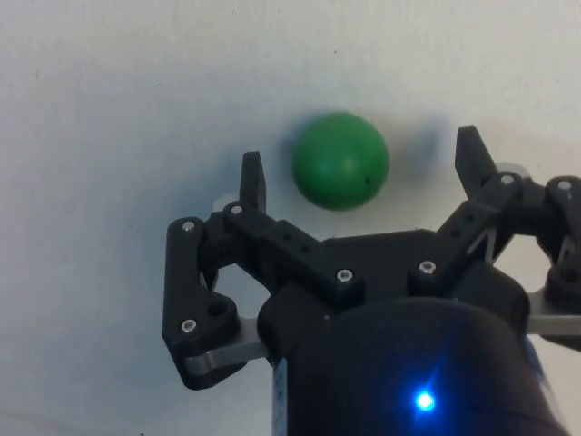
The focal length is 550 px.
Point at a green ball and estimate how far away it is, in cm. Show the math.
Position in the image: (341, 156)
Endpoints: (305, 196), (374, 128)
Size in the image = sqrt((374 - 305)**2 + (196 - 128)**2) = 97 px
Actual size ~ 4.2 cm
Distance from the camera = focal length * actual size / size in the image = 550 * 4.2 / 97 = 23.8 cm
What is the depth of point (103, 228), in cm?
30.3
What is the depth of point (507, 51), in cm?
23.8
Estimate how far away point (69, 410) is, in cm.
41.9
